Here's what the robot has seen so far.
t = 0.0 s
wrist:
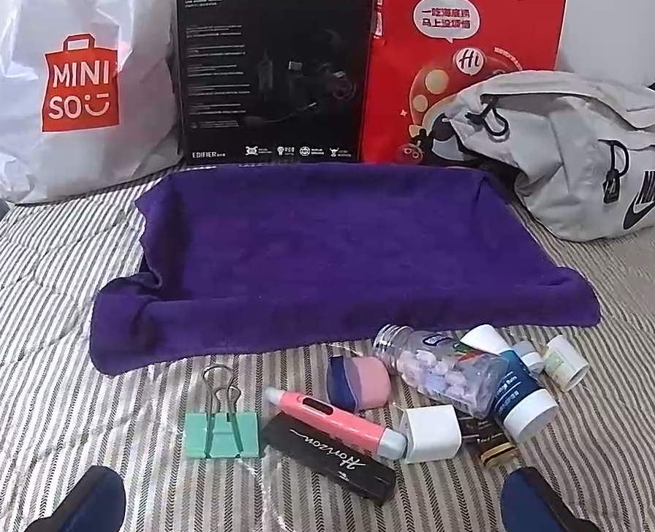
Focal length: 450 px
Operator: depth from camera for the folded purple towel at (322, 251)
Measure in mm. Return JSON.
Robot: {"estimate_mm": 388}
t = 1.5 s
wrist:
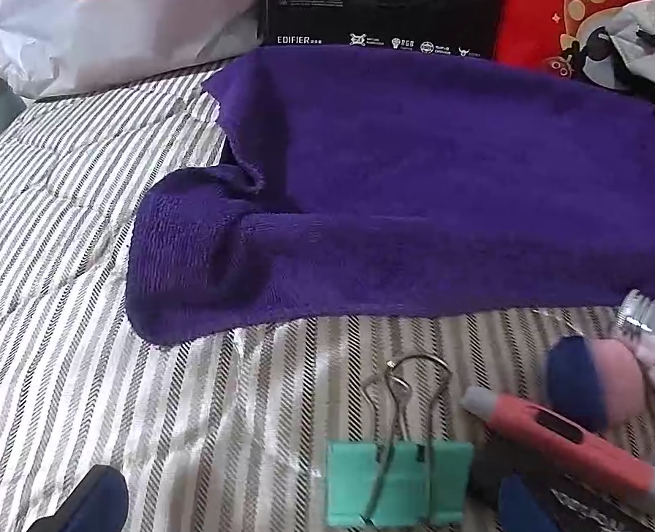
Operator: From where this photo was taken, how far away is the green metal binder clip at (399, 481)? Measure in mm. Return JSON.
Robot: {"estimate_mm": 114}
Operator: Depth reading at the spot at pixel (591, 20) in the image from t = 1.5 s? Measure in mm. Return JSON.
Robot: {"estimate_mm": 313}
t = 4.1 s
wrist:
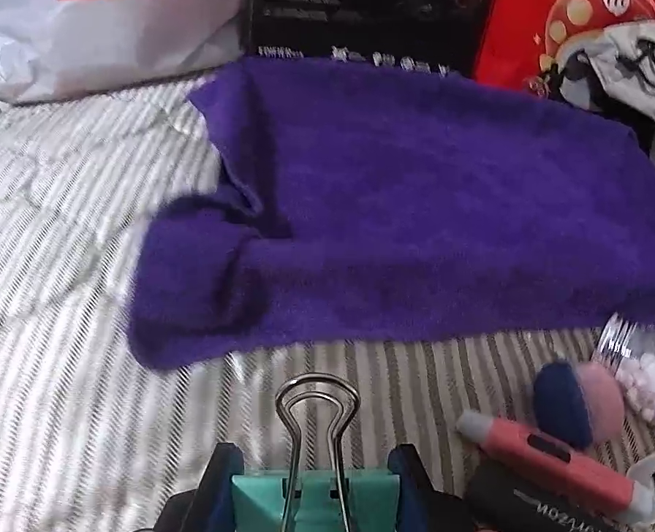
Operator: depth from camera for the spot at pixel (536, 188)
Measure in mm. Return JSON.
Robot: {"estimate_mm": 279}
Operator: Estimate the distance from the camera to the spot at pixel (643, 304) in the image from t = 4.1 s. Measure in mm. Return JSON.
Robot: {"estimate_mm": 189}
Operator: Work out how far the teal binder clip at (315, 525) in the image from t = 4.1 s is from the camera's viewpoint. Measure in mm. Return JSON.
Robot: {"estimate_mm": 94}
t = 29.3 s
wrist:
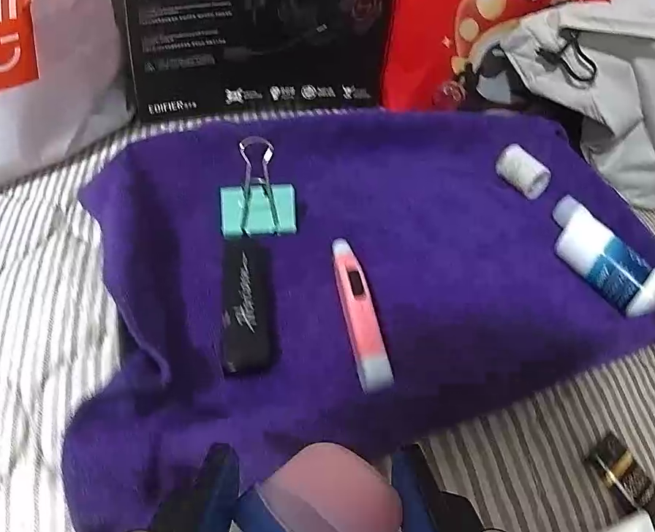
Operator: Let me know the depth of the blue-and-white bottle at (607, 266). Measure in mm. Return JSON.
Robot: {"estimate_mm": 236}
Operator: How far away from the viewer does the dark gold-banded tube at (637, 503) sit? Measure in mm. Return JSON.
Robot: {"estimate_mm": 152}
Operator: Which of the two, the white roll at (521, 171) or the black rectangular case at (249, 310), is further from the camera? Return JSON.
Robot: {"estimate": "white roll"}
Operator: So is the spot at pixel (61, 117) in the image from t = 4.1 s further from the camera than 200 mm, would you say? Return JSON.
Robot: {"estimate": true}
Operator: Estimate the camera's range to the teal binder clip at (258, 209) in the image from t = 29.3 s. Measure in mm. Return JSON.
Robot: {"estimate_mm": 252}
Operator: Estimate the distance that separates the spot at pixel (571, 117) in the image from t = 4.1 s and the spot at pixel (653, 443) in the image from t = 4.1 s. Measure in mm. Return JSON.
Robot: {"estimate_mm": 282}
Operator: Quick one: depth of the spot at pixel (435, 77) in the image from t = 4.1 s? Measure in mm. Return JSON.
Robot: {"estimate_mm": 314}
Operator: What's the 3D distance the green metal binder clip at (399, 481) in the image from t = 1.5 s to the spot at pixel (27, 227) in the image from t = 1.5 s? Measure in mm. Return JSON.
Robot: {"estimate_mm": 230}
